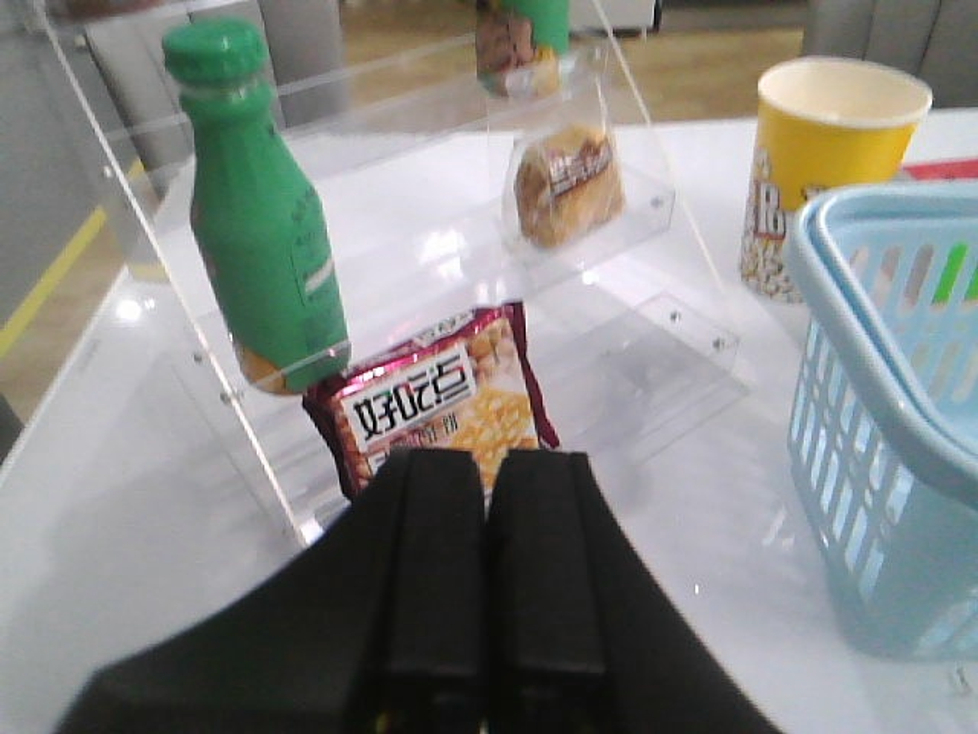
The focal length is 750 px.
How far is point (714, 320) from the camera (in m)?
0.633
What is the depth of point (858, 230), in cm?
43.1
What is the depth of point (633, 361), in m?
0.599
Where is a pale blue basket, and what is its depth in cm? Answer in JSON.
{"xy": [880, 259], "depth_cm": 44.3}
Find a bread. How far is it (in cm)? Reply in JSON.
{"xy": [569, 176], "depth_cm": 49.3}
